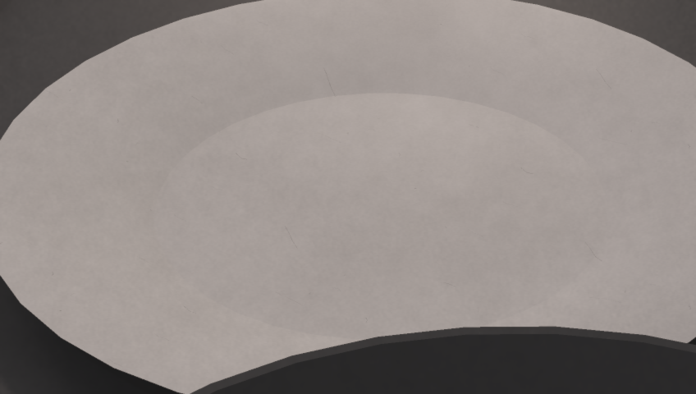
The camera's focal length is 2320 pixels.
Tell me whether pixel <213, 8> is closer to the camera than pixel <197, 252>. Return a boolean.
False
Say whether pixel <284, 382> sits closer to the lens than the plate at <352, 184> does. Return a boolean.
True
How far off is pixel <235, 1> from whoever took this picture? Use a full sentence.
The image puts pixel <235, 1> at a depth of 778 millimeters.
